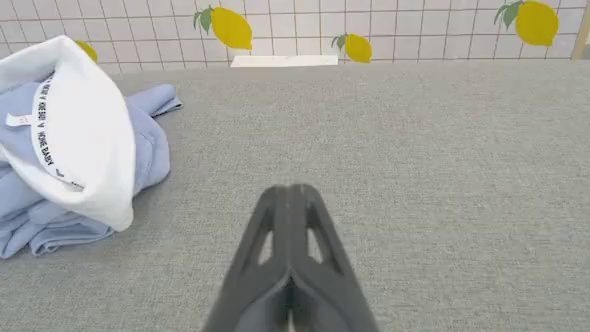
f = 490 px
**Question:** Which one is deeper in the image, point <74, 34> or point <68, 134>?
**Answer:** The more distant is point <74, 34>.

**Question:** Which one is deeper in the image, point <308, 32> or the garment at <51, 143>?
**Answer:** The more distant is point <308, 32>.

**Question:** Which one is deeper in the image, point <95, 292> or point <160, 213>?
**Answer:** The more distant is point <160, 213>.

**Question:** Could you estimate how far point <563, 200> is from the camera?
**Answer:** Its depth is about 301 millimetres.

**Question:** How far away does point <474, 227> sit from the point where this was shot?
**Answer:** It's 287 millimetres away.

